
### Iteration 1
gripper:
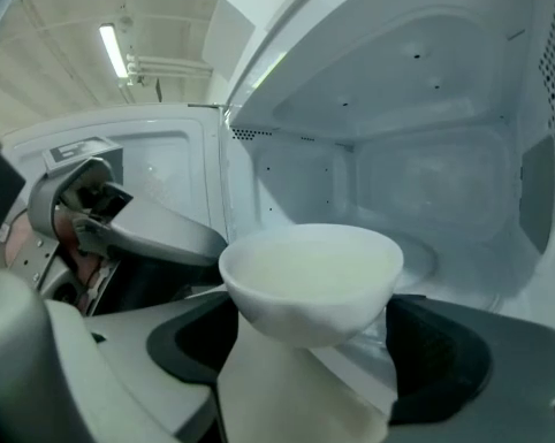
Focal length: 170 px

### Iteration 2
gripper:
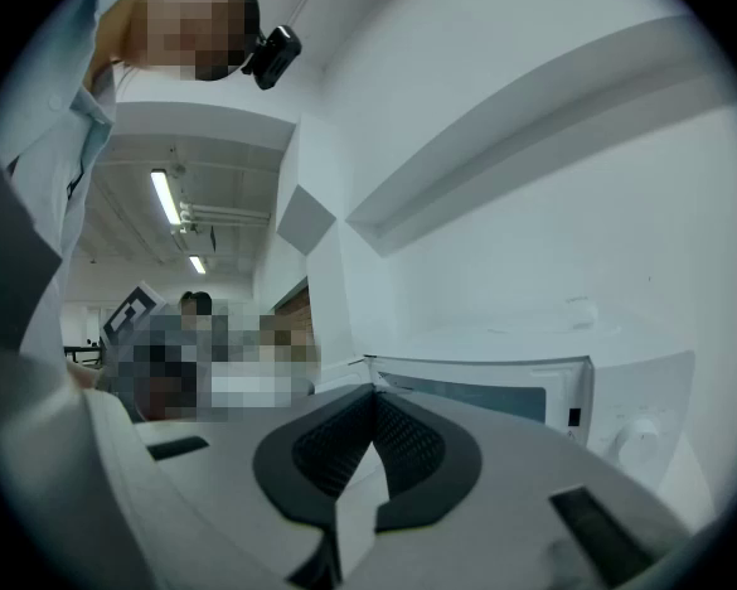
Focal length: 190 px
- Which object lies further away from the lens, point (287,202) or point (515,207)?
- point (287,202)
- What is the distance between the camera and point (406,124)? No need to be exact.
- 413mm
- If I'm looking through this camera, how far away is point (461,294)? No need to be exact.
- 494mm
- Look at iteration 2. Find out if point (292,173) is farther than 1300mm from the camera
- no
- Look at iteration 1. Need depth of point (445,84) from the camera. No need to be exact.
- 91mm
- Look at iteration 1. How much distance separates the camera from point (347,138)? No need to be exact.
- 286mm
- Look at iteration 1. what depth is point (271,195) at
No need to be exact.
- 270mm
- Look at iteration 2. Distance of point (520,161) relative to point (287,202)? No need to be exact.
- 808mm
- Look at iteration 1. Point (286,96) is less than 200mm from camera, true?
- yes
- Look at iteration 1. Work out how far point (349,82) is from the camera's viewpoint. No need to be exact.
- 129mm
